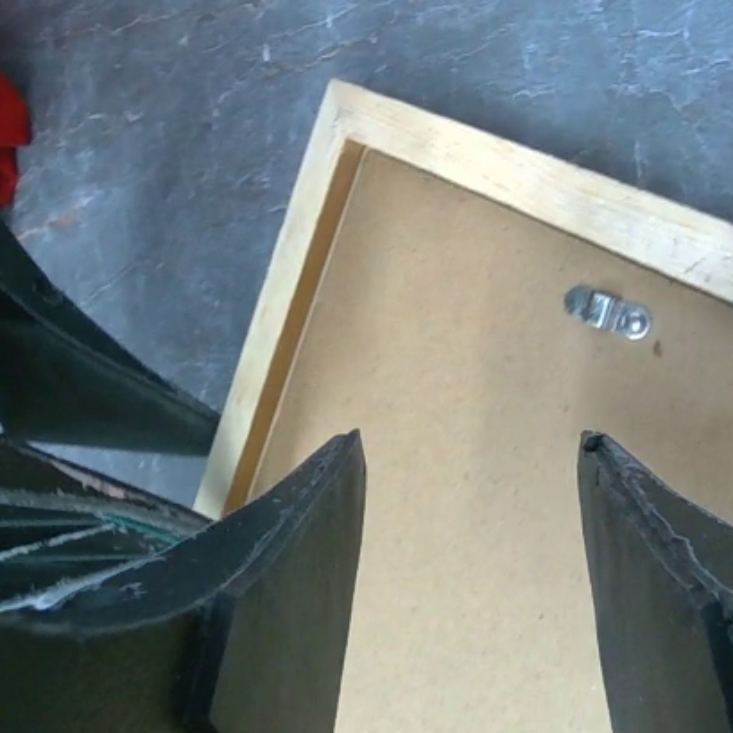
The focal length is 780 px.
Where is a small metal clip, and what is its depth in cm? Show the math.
Location: (612, 314)
Edge pixels: (564, 298), (649, 326)
Apparent size = √((649 - 564)² + (326 - 298)²) = 89 px
Physical size ≈ 2.2 cm
Depth = focal length × physical size / apparent size = 780 × 2.2 / 89 = 19.3 cm
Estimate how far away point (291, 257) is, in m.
0.246
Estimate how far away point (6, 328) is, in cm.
21.8
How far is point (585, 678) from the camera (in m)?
0.186
